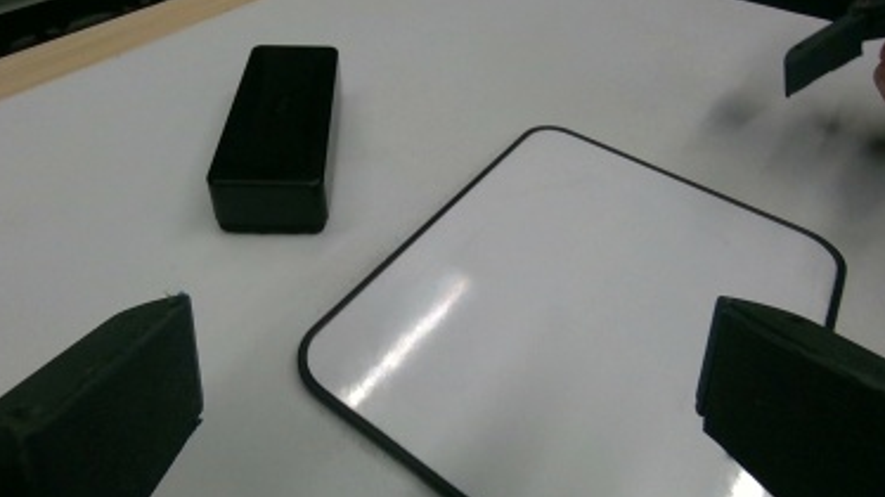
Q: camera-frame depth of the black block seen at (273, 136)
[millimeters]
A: 235 mm
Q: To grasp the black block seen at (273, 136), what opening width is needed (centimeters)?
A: 4.9 cm
